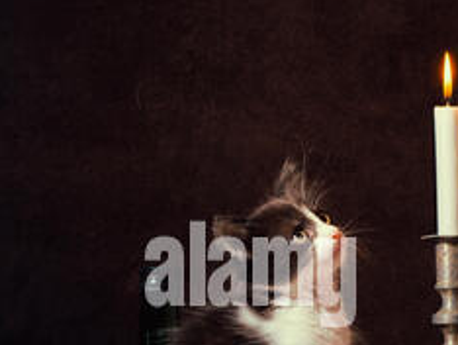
The straight-line distance between the metal candlestick at column 451, row 332 and the white candle at column 449, row 161 is 13.2 cm.
Along the camera's viewing axis, the white candle at column 449, row 161 is 107.3 cm out.
The depth at the metal candlestick is 108.9 cm.
